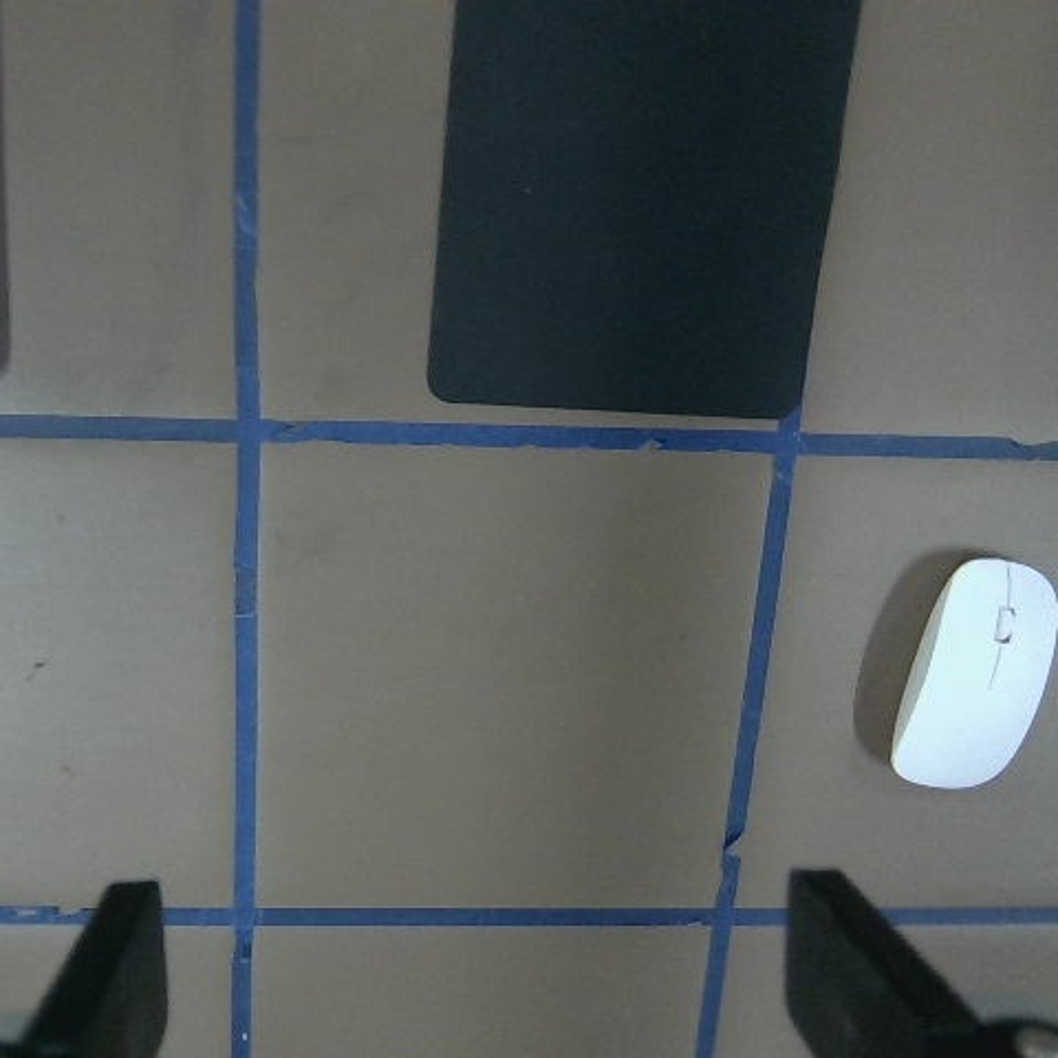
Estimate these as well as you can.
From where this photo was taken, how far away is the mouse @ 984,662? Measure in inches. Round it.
18 inches
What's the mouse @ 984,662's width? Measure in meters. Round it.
0.06 meters
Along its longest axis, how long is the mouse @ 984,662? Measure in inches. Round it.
5 inches
